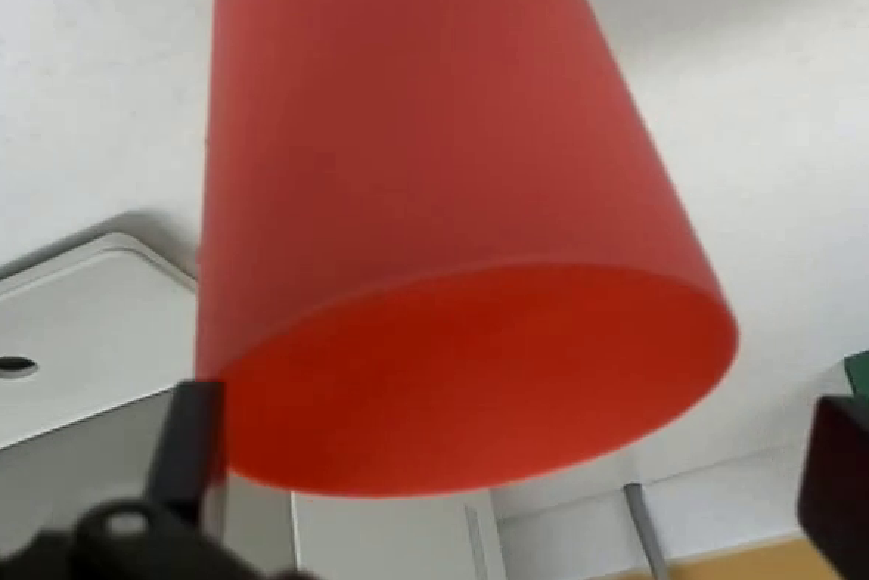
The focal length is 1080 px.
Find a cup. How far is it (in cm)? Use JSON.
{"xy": [400, 93], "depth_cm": 15.6}
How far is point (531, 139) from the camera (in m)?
0.150
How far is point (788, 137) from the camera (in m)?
0.380
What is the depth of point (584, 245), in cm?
14.1
